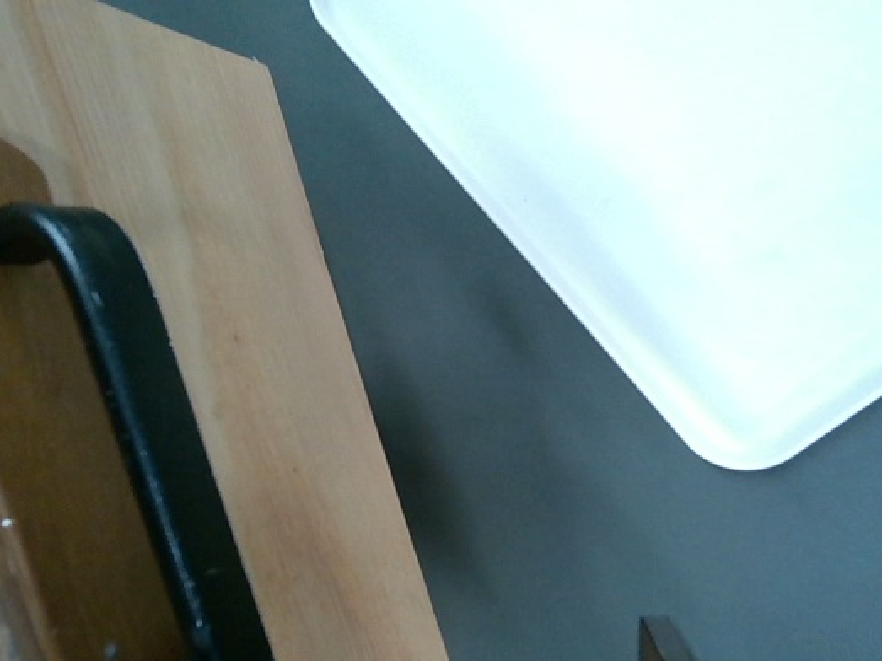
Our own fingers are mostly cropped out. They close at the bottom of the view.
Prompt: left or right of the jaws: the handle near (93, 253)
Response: left

